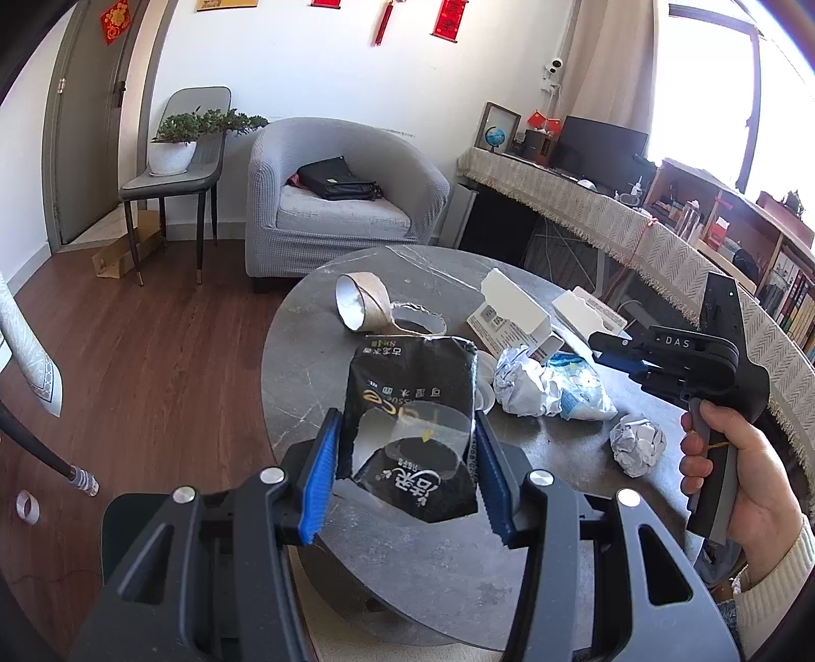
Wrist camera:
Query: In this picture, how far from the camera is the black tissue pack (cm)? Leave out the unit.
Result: 9.4
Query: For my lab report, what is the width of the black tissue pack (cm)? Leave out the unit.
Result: 4.5
